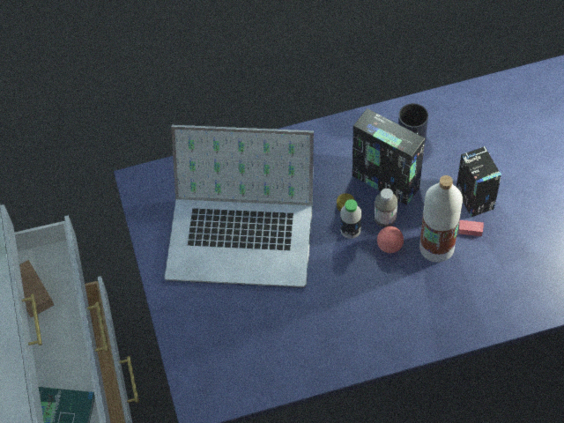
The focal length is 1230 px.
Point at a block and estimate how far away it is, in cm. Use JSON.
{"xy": [471, 227], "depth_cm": 310.8}
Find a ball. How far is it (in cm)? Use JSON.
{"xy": [389, 240], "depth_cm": 305.2}
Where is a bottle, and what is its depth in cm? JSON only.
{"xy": [351, 219], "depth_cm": 305.5}
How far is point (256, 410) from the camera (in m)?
2.90
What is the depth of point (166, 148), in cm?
426.2
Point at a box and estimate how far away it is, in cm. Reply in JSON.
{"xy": [478, 181], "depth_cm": 301.4}
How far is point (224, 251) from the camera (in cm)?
311.2
